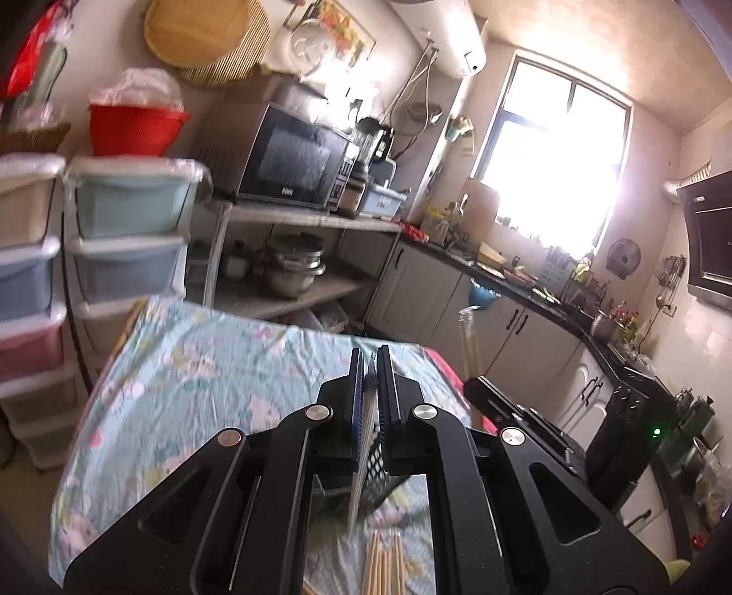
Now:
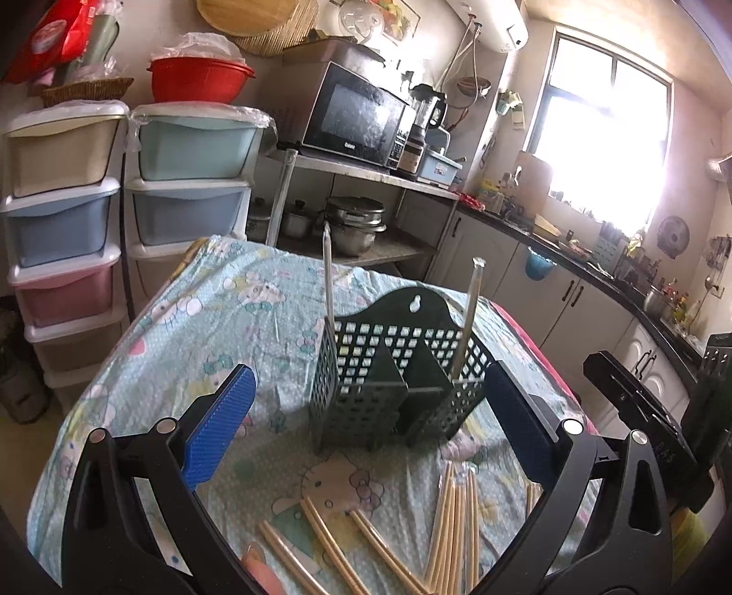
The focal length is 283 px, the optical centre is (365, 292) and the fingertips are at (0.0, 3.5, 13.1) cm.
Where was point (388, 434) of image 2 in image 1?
[318, 509]
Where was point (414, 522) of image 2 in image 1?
[346, 581]
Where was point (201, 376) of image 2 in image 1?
[154, 464]
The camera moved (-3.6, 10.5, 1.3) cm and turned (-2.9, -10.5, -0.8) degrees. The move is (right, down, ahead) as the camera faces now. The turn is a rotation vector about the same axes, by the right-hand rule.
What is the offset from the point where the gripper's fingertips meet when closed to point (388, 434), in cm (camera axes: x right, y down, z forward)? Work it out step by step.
In image 1: (318, 509)
Lens distortion: too large to triangulate
Estimated depth: about 26.7 cm
Right of the camera: about 2.4 cm
Down from the camera: about 14.7 cm
From the fingertips = (right, down, depth) - fingertips = (2.4, 14.7, 26.7) - (0.0, 3.5, 13.1) = (2.4, 11.2, 13.6) cm
Is that point where the fingertips would close? no
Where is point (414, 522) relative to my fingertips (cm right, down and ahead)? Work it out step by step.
In image 1: (346, 581)
Lens distortion: too large to triangulate
Estimated depth: about 19.8 cm
Right of the camera: about 4.7 cm
Down from the camera: about 21.8 cm
From the fingertips = (right, down, depth) - fingertips = (4.7, 21.8, 19.8) - (0.0, 3.5, 13.1) = (4.7, 18.3, 6.7) cm
Is that point where the fingertips would close? no
